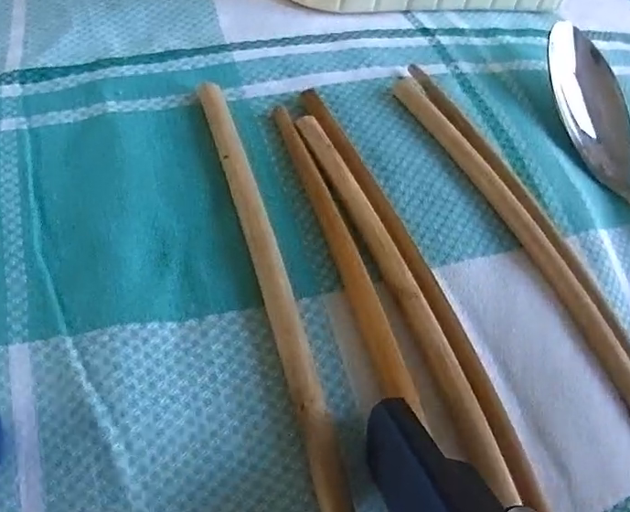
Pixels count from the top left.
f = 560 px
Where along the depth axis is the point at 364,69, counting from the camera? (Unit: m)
Looks like 0.187m.

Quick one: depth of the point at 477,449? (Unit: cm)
That's 12.2cm.

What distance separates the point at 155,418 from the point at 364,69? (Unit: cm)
Looks like 13.3cm.

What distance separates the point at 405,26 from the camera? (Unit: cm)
Maybe 20.8cm.

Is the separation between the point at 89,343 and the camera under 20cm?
yes

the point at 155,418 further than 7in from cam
no

